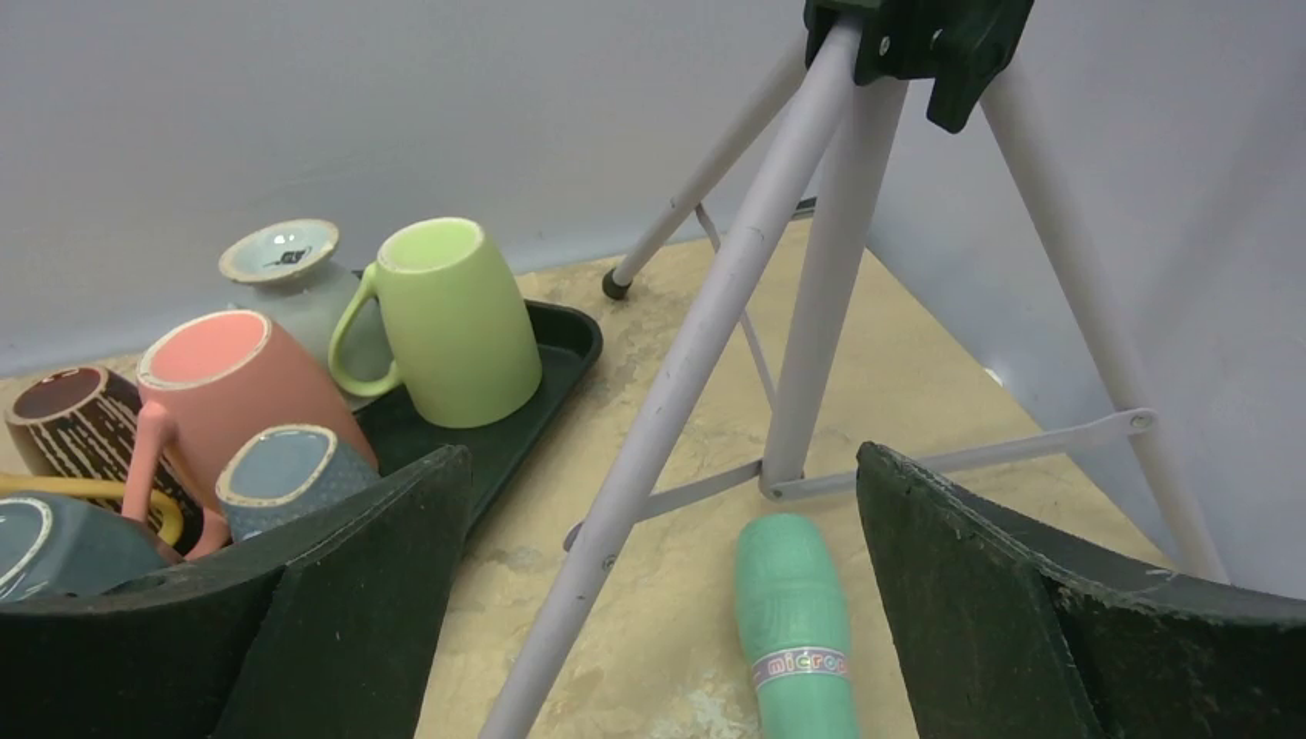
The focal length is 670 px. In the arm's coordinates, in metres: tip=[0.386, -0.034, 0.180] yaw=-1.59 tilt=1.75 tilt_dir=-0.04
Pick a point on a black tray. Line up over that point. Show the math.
Black tray: at (405, 438)
Going straight down, the gripper lands: below the image
Error right in the image: about -0.164 m
Error up in the image: about 0.195 m
Image right, in the arm's axes = (cos(yaw), sin(yaw)) = (cos(-1.59), sin(-1.59)) = (-0.019, -1.000)
Image up, in the arm's axes = (-sin(yaw), cos(yaw)) = (1.000, -0.019)
Move = error right * image right + error up * image up = -0.164 * (-0.019, -1.000) + 0.195 * (1.000, -0.019) = (0.198, 0.160) m
Goal = tip + move = (0.386, -0.034) + (0.198, 0.160) = (0.584, 0.126) m
Distance to move = sqrt(0.198^2 + 0.160^2) = 0.255 m
Lined up before moving (within 0.02 m)? 0.255 >= 0.02, so no
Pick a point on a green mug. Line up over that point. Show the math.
Green mug: at (438, 277)
Going straight down, the gripper lands: below the image
Error right in the image: about -0.118 m
Error up in the image: about 0.204 m
Image right, in the arm's axes = (cos(yaw), sin(yaw)) = (cos(-1.59), sin(-1.59)) = (-0.019, -1.000)
Image up, in the arm's axes = (-sin(yaw), cos(yaw)) = (1.000, -0.019)
Move = error right * image right + error up * image up = -0.118 * (-0.019, -1.000) + 0.204 * (1.000, -0.019) = (0.206, 0.114) m
Goal = tip + move = (0.386, -0.034) + (0.206, 0.114) = (0.592, 0.080) m
Distance to move = sqrt(0.206^2 + 0.114^2) = 0.235 m
Lined up before moving (within 0.02 m)? 0.235 >= 0.02, so no
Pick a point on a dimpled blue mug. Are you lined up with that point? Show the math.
Dimpled blue mug: at (291, 473)
Going straight down, the gripper lands: below the image
Error right in the image: about -0.150 m
Error up in the image: about 0.084 m
Image right, in the arm's axes = (cos(yaw), sin(yaw)) = (cos(-1.59), sin(-1.59)) = (-0.019, -1.000)
Image up, in the arm's axes = (-sin(yaw), cos(yaw)) = (1.000, -0.019)
Move = error right * image right + error up * image up = -0.150 * (-0.019, -1.000) + 0.084 * (1.000, -0.019) = (0.087, 0.148) m
Goal = tip + move = (0.386, -0.034) + (0.087, 0.148) = (0.473, 0.114) m
Distance to move = sqrt(0.087^2 + 0.148^2) = 0.172 m
Lined up (within 0.02 m)? 0.172 >= 0.02, so no
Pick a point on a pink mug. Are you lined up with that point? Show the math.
Pink mug: at (233, 381)
Going straight down, the gripper lands: below the image
Error right in the image: about -0.188 m
Error up in the image: about 0.126 m
Image right, in the arm's axes = (cos(yaw), sin(yaw)) = (cos(-1.59), sin(-1.59)) = (-0.019, -1.000)
Image up, in the arm's axes = (-sin(yaw), cos(yaw)) = (1.000, -0.019)
Move = error right * image right + error up * image up = -0.188 * (-0.019, -1.000) + 0.126 * (1.000, -0.019) = (0.130, 0.186) m
Goal = tip + move = (0.386, -0.034) + (0.130, 0.186) = (0.516, 0.152) m
Distance to move = sqrt(0.130^2 + 0.186^2) = 0.227 m
Lined up (within 0.02 m)? 0.227 >= 0.02, so no
